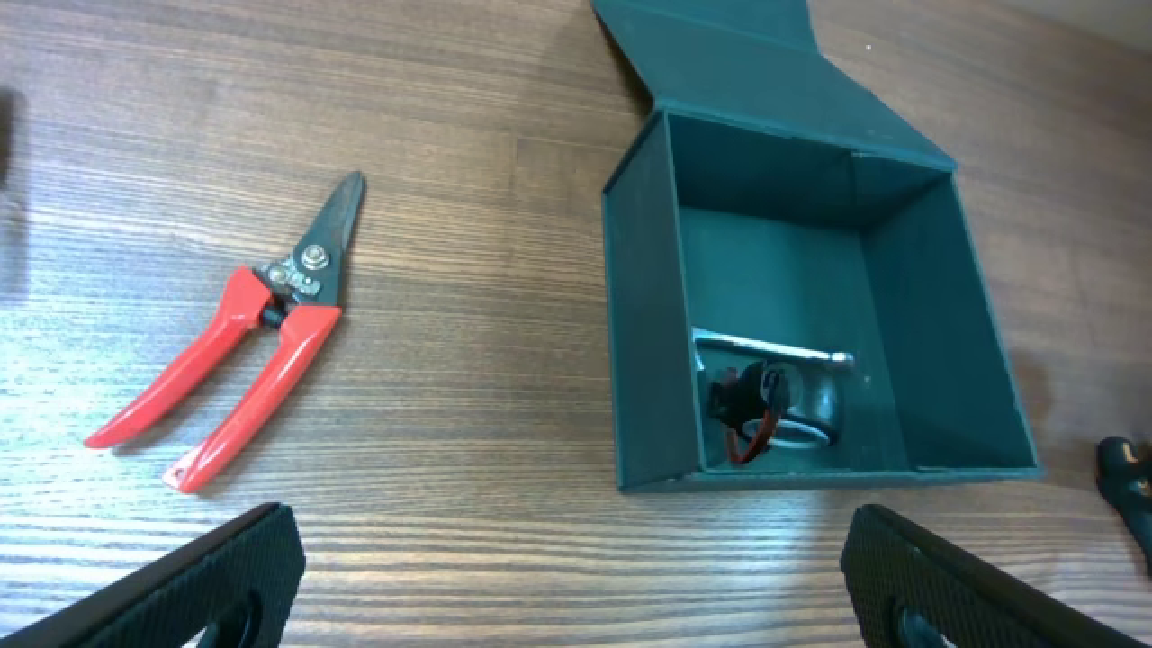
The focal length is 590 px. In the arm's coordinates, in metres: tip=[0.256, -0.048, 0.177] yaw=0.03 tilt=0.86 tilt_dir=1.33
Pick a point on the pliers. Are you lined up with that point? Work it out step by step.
Pliers: at (281, 296)
Spot straight below the gripper: (448, 541)
Offset right in the picture: about -0.087 m
Offset up in the picture: about 0.106 m
Picture right, in the arm's axes = (cos(yaw), sin(yaw)) = (cos(0.03), sin(0.03)) = (1.000, 0.030)
Picture up, in the arm's axes = (-sin(yaw), cos(yaw)) = (-0.030, 1.000)
Move = offset right * picture right + offset up * picture up = -0.087 * (1.000, 0.030) + 0.106 * (-0.030, 1.000) = (-0.090, 0.103) m
Target = tip + move = (0.256, -0.048) + (-0.090, 0.103) = (0.166, 0.055) m
Length of the move = sqrt((-0.090)^2 + 0.103^2) = 0.137 m
Lined up (within 0.02 m)? 0.137 >= 0.02, so no
